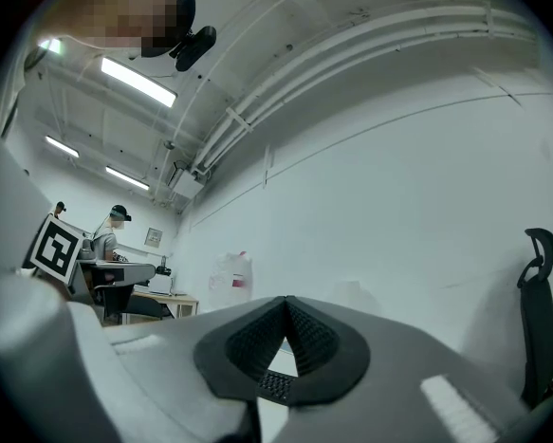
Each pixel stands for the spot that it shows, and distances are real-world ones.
Q: Find the distance between the point at [303, 184] and the point at [156, 243].
A: 534 centimetres
Q: Find the distance between the point at [216, 120] and the point at [192, 298].
A: 316 centimetres
Q: Find the distance between the point at [294, 163] and the point at [189, 304].
A: 228 centimetres
Q: Between the point at [156, 243] and the point at [189, 304], which is further from where the shot was taken?
A: the point at [156, 243]
Q: The point at [216, 120] — depth?
A: 238 centimetres
Q: Judge whether the point at [294, 163] lies more than 80 centimetres away from the camera. Answer yes or no.
A: yes
